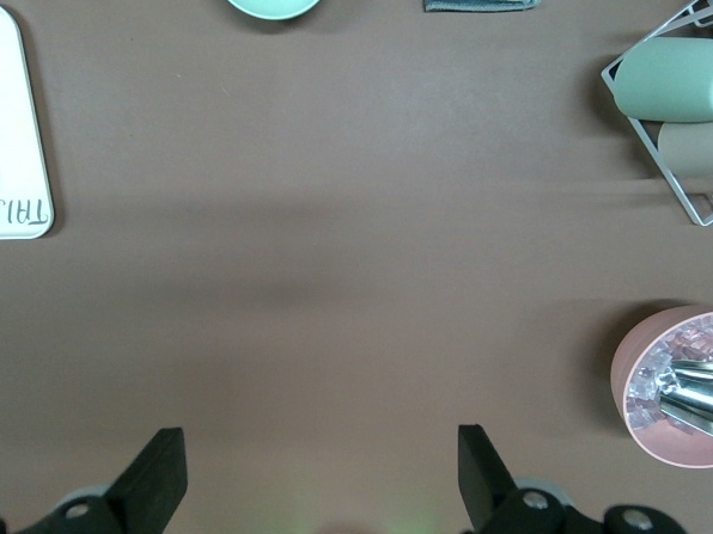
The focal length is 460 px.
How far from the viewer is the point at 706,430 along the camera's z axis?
0.548m

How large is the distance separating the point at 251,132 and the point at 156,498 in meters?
0.472

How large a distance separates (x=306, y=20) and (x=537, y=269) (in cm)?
39.8

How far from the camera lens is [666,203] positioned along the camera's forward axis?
0.551 meters

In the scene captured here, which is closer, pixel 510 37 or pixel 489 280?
pixel 510 37

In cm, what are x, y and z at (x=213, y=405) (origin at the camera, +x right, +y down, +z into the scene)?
(-19.4, 18.9, 62.7)

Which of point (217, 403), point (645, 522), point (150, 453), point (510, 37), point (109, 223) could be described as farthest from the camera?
point (217, 403)

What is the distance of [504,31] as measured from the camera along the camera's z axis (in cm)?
50.7

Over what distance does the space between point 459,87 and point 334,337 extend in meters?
0.338

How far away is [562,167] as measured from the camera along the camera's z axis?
0.543 meters

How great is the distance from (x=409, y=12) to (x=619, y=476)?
0.665m

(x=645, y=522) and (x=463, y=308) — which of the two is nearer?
(x=645, y=522)

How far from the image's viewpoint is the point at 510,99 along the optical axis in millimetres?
525

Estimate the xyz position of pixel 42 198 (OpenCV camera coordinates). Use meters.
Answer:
(-0.383, -0.083, 0.556)

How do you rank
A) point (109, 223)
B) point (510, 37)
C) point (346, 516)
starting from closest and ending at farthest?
point (510, 37)
point (109, 223)
point (346, 516)

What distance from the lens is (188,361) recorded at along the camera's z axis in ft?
2.004

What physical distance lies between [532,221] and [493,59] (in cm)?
19.3

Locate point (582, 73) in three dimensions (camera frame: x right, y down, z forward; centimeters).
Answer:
(25.3, -21.8, 51.6)

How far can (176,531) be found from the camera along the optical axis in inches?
26.79

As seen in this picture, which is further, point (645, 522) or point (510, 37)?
point (510, 37)

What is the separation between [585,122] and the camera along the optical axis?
53.0 centimetres

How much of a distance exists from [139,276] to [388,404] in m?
0.364

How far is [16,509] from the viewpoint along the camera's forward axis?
673 millimetres
